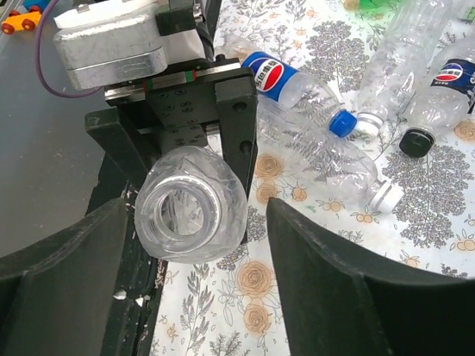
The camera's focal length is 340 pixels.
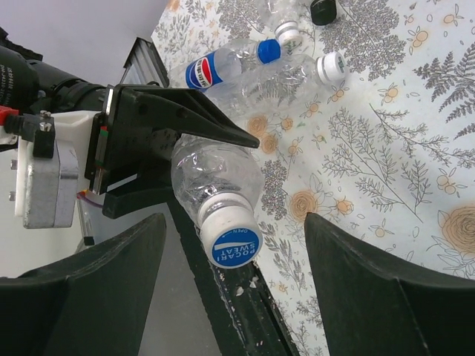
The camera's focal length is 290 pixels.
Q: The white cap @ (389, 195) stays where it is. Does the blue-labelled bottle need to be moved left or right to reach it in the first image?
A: Right.
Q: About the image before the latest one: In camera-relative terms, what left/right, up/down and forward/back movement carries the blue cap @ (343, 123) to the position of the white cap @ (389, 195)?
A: 1 in to the right; 3 in down; 2 in back.
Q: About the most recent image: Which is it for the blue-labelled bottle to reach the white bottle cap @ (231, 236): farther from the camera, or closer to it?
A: Closer.
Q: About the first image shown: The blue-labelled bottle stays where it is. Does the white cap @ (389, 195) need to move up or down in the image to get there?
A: Up.
